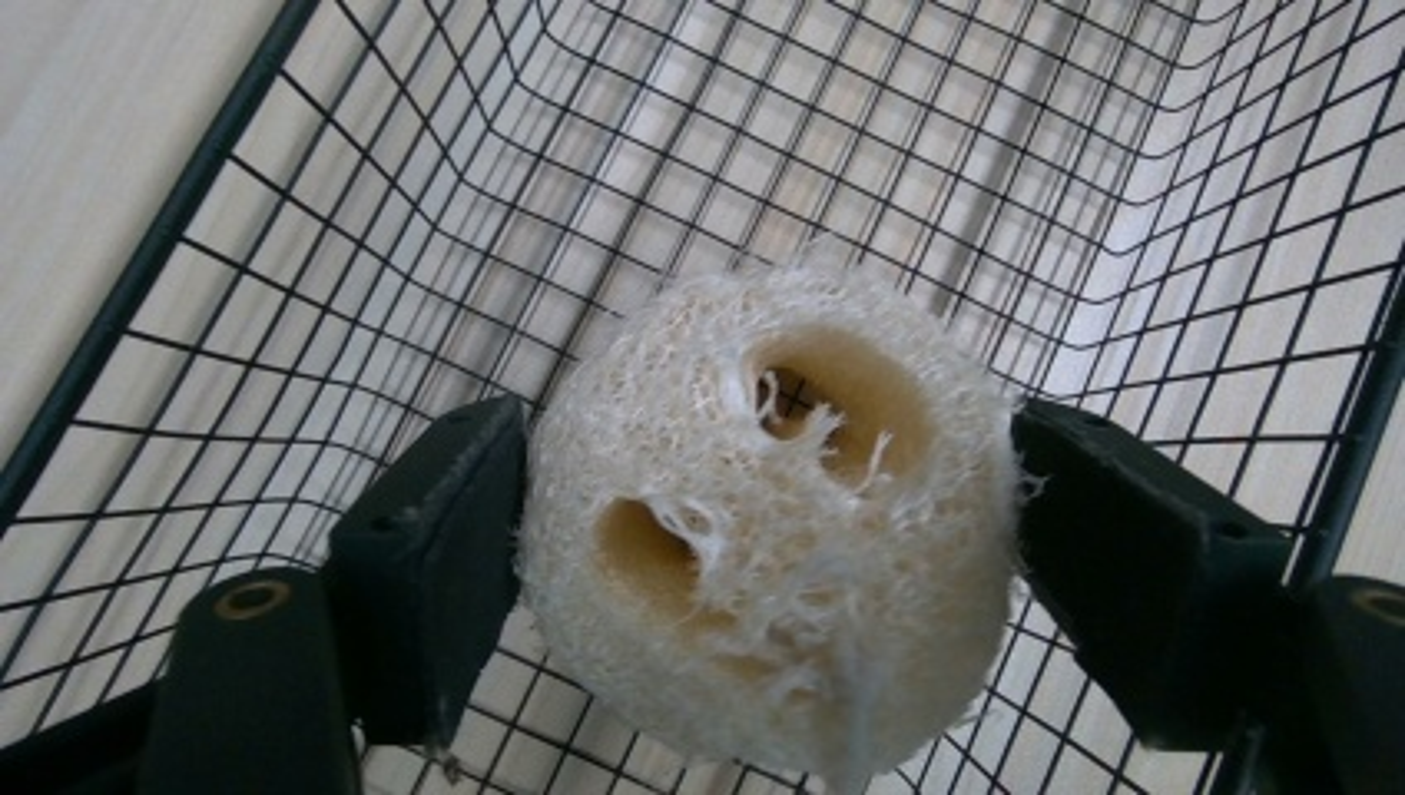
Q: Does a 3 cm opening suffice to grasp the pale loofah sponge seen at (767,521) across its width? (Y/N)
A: N.
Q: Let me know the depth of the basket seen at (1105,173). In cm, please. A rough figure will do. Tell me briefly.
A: 18 cm.
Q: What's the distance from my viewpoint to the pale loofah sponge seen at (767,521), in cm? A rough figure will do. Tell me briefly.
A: The depth is 8 cm.
